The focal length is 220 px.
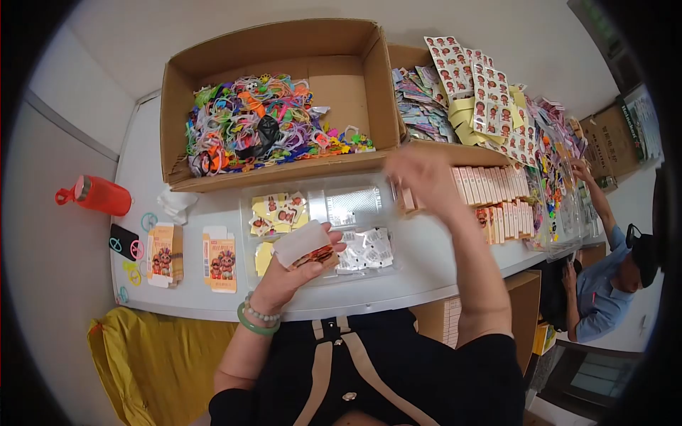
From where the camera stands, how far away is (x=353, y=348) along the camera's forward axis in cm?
28.1

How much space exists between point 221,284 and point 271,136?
33.0 cm

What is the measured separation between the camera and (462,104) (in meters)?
0.39

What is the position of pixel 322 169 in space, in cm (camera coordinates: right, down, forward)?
(-2.2, -7.6, 35.0)

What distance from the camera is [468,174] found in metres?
0.44

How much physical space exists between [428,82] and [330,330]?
62.5cm

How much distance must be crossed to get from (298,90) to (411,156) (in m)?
0.33

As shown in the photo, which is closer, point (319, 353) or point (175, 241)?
point (319, 353)

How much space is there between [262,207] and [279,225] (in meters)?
0.05

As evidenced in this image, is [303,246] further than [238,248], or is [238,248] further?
[238,248]

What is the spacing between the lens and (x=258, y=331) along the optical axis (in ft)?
0.99

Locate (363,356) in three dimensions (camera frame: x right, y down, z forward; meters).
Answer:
(0.039, 0.199, 0.262)

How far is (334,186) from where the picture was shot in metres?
0.48

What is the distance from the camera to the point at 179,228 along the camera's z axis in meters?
0.42

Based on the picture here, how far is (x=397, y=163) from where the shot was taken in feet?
0.85

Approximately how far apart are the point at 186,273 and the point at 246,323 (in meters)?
0.24

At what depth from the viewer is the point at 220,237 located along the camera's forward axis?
1.429 ft

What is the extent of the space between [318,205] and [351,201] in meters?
0.08

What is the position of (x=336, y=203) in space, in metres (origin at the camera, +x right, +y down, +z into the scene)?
(0.000, -0.029, 0.470)

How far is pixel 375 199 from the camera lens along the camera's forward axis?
1.580 feet
